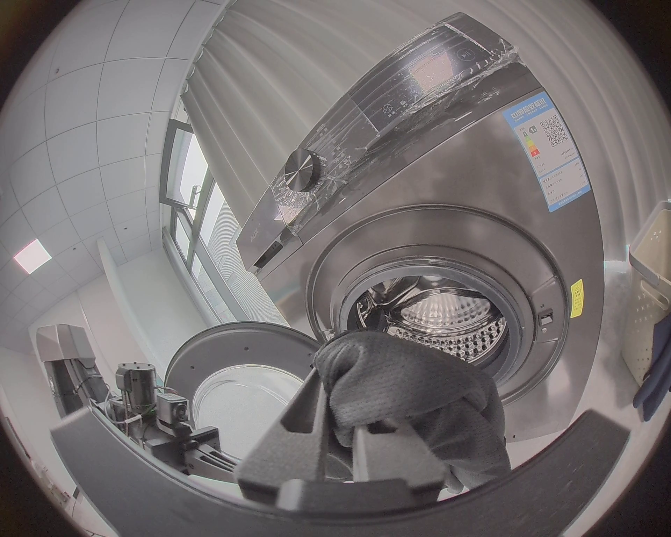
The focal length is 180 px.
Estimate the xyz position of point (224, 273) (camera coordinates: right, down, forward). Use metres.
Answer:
(-1.524, 0.081, 2.237)

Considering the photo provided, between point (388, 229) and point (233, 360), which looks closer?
point (388, 229)

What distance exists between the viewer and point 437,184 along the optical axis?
0.162 metres

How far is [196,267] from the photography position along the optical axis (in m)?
2.647

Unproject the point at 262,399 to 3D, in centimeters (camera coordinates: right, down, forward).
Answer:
(-13.8, 24.6, 27.8)

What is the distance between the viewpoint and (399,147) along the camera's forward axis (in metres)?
0.160

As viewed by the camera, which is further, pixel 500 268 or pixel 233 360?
pixel 233 360

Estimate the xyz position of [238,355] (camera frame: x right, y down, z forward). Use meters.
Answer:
(-0.189, 0.170, 0.306)

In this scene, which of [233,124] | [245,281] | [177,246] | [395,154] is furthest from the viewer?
[177,246]

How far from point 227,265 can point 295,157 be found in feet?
7.621

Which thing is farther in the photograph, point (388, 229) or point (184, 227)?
point (184, 227)

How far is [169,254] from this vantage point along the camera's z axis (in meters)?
2.788

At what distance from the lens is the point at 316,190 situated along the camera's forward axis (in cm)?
22.5

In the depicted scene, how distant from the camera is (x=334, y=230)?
0.249 meters

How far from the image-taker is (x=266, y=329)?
0.336 metres

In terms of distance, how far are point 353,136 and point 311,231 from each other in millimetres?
143

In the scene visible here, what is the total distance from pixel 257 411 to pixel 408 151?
453mm

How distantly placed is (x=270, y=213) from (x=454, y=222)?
27.5cm

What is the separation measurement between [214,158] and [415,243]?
1469 mm

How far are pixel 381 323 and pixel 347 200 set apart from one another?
474 millimetres

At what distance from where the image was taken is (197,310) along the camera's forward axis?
9.615 ft

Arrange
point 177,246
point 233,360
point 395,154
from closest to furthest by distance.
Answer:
point 395,154 → point 233,360 → point 177,246

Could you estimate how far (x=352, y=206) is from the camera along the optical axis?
0.720ft
